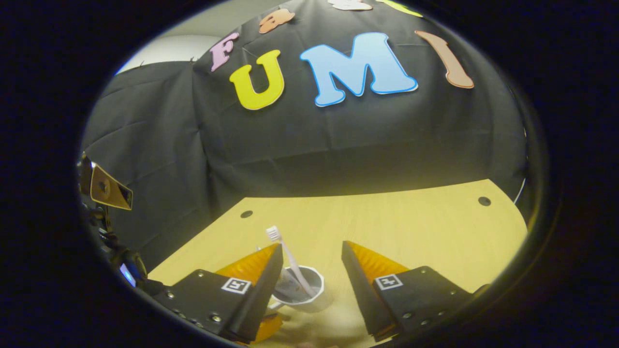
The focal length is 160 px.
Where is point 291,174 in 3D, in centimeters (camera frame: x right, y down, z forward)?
(-8.3, -2.1, 69.1)

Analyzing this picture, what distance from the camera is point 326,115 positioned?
20.25 inches

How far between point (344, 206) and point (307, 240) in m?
0.187

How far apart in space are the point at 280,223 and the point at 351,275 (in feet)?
1.327

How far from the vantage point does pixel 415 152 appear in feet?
1.381

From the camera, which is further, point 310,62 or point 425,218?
point 310,62

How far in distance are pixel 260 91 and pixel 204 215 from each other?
0.859m

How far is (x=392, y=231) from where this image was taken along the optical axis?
325 millimetres

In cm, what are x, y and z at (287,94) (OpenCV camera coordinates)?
(-9.4, -38.3, 53.8)

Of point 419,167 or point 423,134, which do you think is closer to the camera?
point 423,134

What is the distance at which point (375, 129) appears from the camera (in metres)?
0.454

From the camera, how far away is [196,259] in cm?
32.3

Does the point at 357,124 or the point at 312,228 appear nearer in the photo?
the point at 312,228

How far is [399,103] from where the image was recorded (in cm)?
37.4

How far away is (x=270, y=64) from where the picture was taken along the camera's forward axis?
1.604 ft

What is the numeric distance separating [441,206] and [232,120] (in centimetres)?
95.6

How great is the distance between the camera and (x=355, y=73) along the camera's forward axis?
1.281ft
